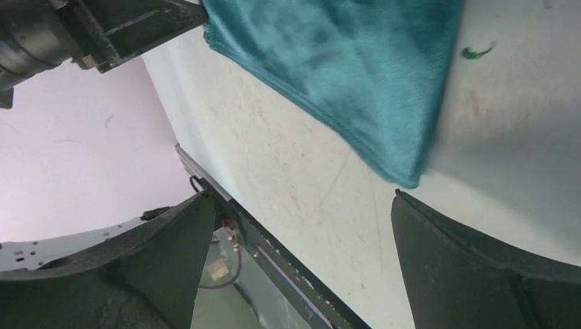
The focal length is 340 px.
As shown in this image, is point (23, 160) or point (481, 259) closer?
point (481, 259)

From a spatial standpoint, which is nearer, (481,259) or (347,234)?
(481,259)

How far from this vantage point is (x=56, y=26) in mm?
250

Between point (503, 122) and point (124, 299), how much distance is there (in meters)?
0.125

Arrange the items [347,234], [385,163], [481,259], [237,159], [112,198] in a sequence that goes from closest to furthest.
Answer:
[481,259]
[385,163]
[347,234]
[237,159]
[112,198]

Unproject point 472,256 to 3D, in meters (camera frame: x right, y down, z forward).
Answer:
(0.043, 0.022, 0.078)

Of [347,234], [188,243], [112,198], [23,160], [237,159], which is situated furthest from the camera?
[112,198]

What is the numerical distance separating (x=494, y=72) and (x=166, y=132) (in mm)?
857

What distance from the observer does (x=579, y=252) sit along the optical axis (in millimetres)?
110

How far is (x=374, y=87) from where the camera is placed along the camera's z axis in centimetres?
15.3

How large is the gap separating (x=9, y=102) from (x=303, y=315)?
0.425 metres

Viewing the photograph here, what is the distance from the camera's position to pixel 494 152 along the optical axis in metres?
0.121

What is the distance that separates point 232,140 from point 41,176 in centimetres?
59.5

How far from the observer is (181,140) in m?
0.768

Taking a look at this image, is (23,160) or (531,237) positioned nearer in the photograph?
(531,237)

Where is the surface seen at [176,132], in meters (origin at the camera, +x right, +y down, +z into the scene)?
(-0.259, -0.073, 0.776)

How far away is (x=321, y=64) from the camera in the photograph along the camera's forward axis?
18.2 centimetres

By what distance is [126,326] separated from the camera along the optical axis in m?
0.078

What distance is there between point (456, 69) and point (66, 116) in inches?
32.86

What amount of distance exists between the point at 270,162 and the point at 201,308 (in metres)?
0.800

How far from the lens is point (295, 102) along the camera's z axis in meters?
0.222

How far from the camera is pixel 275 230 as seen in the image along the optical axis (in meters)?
0.429

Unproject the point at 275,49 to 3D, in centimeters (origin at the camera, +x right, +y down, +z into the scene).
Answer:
(-0.9, -7.4, 21.7)
